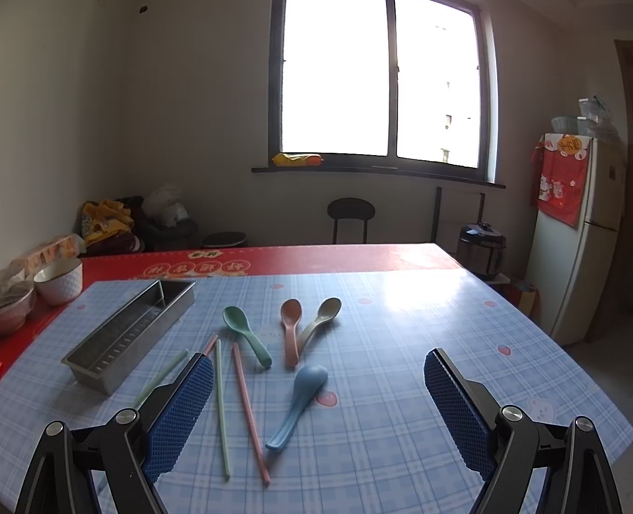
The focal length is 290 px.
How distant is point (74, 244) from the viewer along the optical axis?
0.76m

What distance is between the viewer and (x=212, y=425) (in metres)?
0.26

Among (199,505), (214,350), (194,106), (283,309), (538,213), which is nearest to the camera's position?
(199,505)

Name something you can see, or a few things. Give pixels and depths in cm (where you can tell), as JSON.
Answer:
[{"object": "steel utensil tray", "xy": [131, 328], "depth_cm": 41.9}, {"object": "stool", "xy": [350, 212], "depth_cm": 146.7}, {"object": "fridge", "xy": [586, 232]}, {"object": "red cloth", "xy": [321, 258], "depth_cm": 74.1}]

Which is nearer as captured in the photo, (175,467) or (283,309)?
(175,467)

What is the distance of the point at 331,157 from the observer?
155.6cm

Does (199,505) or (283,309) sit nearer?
(199,505)

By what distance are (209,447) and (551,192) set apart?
202.9 centimetres

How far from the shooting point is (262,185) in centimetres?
145.7

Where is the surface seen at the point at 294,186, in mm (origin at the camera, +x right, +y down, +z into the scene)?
(-114, -371, 1476)

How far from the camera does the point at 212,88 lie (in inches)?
49.77

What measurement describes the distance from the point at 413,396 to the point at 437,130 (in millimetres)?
1743

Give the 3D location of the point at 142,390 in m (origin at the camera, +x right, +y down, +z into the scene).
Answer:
(-0.226, 0.167, 0.291)

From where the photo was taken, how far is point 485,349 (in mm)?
375

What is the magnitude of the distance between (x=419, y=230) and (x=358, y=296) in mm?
1221

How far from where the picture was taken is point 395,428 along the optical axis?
0.26 meters

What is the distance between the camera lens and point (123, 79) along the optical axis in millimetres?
1127

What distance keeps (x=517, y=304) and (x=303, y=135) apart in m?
1.68
